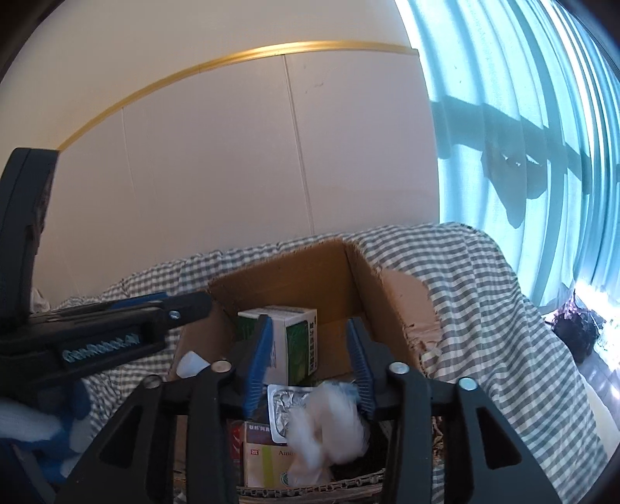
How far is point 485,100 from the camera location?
0.472m

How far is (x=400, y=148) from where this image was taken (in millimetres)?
471

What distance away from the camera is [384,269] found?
22.2 cm

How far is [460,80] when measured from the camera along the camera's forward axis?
1.472ft

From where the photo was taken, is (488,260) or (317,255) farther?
(488,260)

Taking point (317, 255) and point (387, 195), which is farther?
point (387, 195)

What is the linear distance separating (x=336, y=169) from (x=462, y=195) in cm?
43.1

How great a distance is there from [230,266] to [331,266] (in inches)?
8.62

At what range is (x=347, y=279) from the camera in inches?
13.24

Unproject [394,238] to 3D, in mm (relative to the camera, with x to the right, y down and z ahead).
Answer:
(153, -38, 409)

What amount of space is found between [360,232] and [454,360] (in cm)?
29.4

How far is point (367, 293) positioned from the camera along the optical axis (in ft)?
0.952

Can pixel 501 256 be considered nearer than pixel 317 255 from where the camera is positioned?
No

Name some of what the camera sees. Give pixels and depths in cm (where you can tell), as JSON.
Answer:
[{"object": "blurred white wad", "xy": [333, 423]}, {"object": "blister pack", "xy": [285, 407], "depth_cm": 20.9}]

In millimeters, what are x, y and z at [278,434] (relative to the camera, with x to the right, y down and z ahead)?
(-30, 168, 183)

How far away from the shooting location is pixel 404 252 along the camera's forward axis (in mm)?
378

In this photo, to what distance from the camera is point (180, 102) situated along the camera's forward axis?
37.9 cm

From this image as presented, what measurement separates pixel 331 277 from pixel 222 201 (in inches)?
11.85
